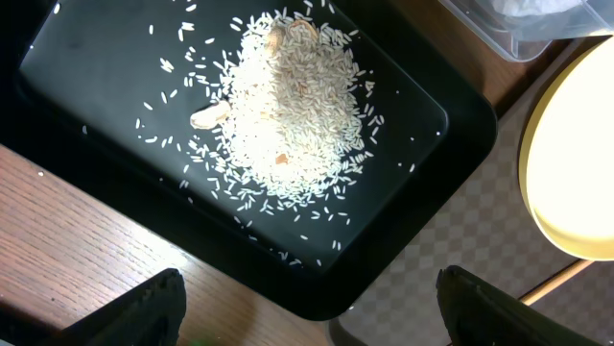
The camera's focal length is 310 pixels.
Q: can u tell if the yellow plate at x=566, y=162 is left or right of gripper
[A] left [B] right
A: B
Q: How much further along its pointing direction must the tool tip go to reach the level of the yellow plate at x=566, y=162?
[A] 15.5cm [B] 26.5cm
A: A
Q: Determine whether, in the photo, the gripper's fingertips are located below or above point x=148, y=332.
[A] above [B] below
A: A
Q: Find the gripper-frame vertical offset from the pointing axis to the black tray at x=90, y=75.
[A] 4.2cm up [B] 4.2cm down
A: A
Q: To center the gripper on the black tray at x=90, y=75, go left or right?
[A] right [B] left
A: B
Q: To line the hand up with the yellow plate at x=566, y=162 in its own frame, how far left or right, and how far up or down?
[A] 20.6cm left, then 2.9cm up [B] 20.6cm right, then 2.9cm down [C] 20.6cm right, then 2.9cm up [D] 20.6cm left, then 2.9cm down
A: B
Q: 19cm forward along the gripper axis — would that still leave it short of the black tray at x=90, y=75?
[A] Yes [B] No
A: B
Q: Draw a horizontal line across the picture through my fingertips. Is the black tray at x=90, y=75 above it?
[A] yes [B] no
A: A
